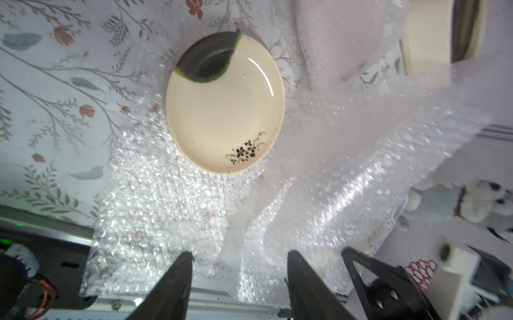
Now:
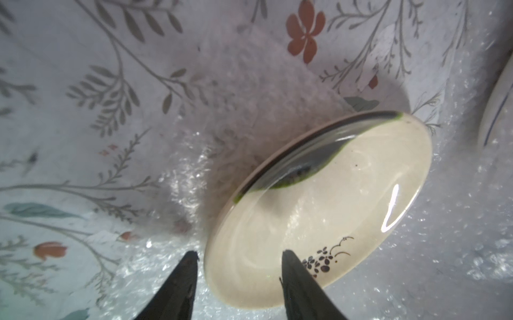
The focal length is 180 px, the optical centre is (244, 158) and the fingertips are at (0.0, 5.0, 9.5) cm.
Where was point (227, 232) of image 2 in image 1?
[174, 102]
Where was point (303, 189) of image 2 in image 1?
[217, 88]
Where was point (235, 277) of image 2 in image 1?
[191, 147]
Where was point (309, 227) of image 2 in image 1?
[230, 118]
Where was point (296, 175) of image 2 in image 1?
[209, 75]
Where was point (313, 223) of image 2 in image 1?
[232, 116]
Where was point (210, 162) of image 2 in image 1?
[163, 67]
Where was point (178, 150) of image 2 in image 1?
[147, 57]
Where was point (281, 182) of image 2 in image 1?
[201, 77]
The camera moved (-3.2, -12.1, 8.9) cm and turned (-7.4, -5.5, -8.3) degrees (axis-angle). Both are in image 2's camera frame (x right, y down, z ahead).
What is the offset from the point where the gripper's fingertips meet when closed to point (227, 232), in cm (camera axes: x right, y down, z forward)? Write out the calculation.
Match in image 1: (174, 102)
Lens distortion: small
Corrected for the turn = (174, 102) rotated by (7.4, 5.5, 8.3) degrees = (201, 69)
Parallax in y = 69 - 232 = -163 px
Pixels from centre = 69 - 158 = -89 px
Depth = (focal length · move down - pixels from centre · move ahead) / parallax = (180 · (-12.1) - (-89) · 8.9) / (-163) = (-2178 - (-792.1)) / (-163) = -1385.9 / (-163) = 8.5 cm
Right of the camera ≈ -0.8 cm
Down from the camera ≈ 3.3 cm
From the fingertips = (right, down, depth) - fingertips = (-0.8, 3.3, 8.5) - (0.0, 5.0, 9.5) = (-0.8, -1.7, -1.0) cm
Between the fingers? no
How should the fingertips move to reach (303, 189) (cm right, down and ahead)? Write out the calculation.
Match in image 1: (217, 88)
Lens distortion: small
Corrected for the turn = (217, 88) rotated by (7.4, 5.5, 8.3) degrees = (246, 58)
Parallax in y = 58 - 189 = -131 px
Pixels from centre = 58 - 158 = -100 px
Depth = (focal length · move down - pixels from centre · move ahead) / parallax = (180 · (-12.1) - (-100) · 8.9) / (-131) = (-2178 - (-890)) / (-131) = -1288 / (-131) = 9.8 cm
Right of the camera = (x - centre x) · depth / focal length = (303 - 244) · 9.8 / 180 = 3.2 cm
Down from the camera = (y - centre y) · depth / focal length = (189 - 158) · 9.8 / 180 = 1.7 cm
From the fingertips = (right, down, depth) - fingertips = (3.2, 1.7, 9.8) - (0.0, 5.0, 9.5) = (3.2, -3.3, 0.3) cm
Between the fingers? no
